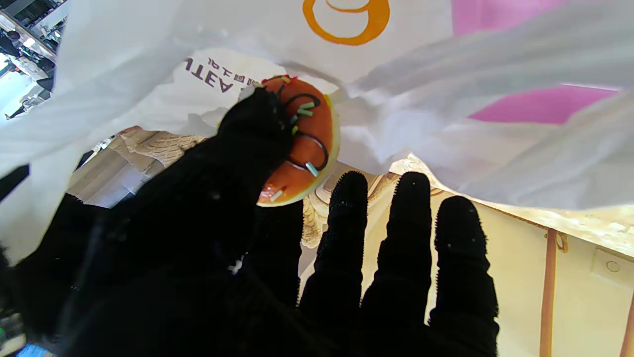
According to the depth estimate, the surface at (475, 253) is 0.109m from the camera.
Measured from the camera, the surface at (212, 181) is 0.062m away.
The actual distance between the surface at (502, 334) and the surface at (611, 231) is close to 0.178m.
